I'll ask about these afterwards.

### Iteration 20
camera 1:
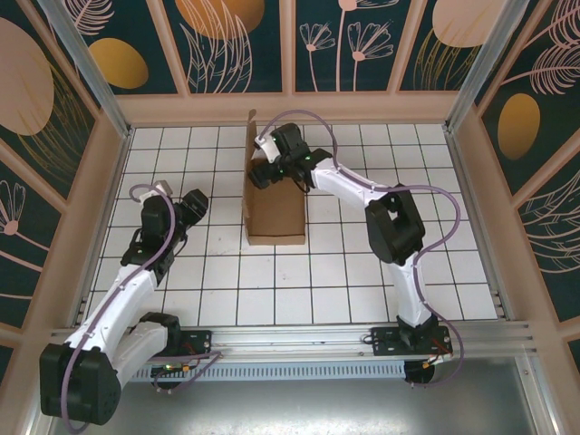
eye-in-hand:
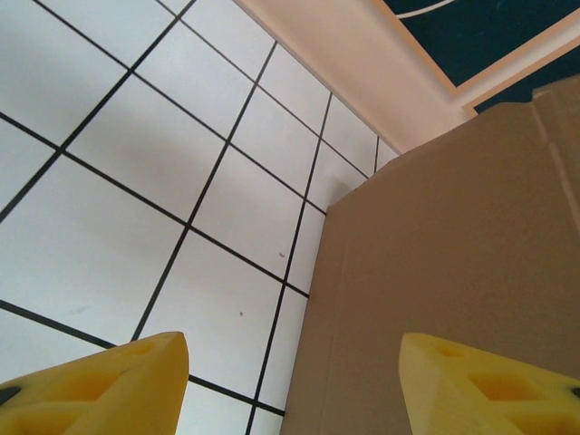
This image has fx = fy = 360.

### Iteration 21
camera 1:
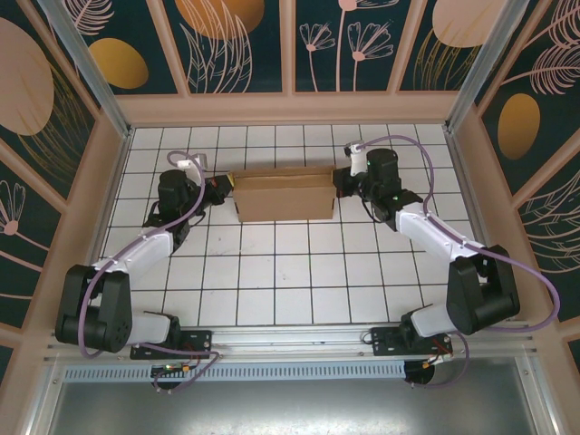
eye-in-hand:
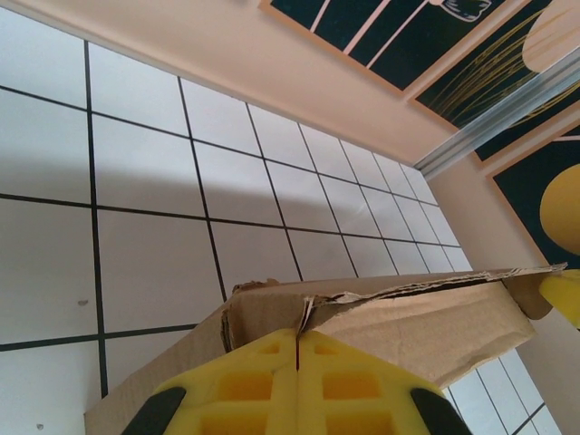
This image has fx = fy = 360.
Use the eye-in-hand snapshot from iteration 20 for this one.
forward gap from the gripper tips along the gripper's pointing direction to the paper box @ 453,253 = 13.0 centimeters
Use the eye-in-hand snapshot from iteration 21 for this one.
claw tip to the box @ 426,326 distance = 10.3 centimeters
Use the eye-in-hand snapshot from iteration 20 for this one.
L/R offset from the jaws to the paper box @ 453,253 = Right 10.5 centimeters
